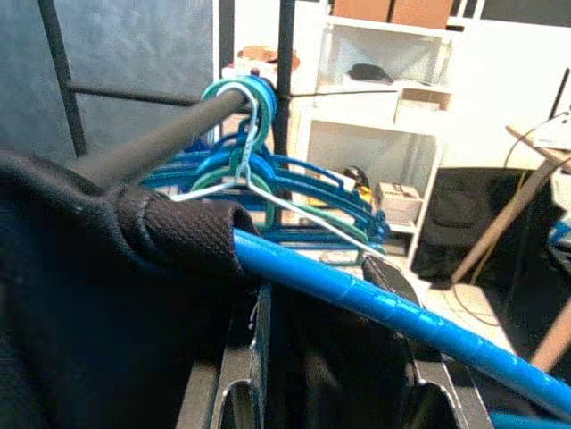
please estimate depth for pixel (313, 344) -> 87 millimetres
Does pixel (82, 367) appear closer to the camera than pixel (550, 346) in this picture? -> yes
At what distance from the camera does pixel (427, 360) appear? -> 64 millimetres
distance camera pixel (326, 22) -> 1196 millimetres
